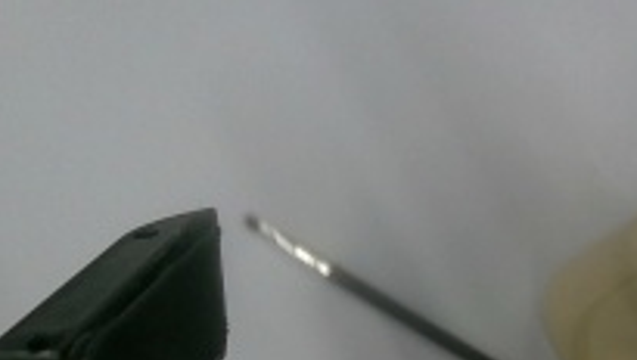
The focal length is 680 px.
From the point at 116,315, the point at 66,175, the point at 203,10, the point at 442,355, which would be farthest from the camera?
the point at 203,10

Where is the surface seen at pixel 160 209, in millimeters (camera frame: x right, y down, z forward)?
(-55, 11, 254)

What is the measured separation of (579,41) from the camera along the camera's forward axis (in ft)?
0.92

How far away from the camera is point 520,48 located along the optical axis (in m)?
0.28

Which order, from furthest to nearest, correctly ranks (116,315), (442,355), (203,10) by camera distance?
(203,10)
(442,355)
(116,315)

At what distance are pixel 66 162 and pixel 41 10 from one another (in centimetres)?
6.4

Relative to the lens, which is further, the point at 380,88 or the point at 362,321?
the point at 380,88

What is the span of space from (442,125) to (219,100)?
0.284 feet

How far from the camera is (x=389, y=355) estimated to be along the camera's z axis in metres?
0.23

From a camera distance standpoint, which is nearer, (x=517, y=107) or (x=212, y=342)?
(x=212, y=342)

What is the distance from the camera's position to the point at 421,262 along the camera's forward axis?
0.25m

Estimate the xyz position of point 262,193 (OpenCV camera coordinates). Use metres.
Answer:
(-0.019, 0.005, 0.256)

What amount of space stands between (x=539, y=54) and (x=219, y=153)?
0.14 meters

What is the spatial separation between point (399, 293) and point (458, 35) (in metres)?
0.11

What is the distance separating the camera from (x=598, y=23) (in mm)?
283

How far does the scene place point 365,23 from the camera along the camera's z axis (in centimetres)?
28.2

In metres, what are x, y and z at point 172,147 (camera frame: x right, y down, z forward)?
(-0.052, -0.012, 0.263)

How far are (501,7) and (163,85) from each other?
14.2 cm

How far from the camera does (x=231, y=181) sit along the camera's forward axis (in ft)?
0.85

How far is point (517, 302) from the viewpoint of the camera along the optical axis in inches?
9.50

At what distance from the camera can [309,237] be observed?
0.25m

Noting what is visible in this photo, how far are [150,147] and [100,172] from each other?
1.9 centimetres
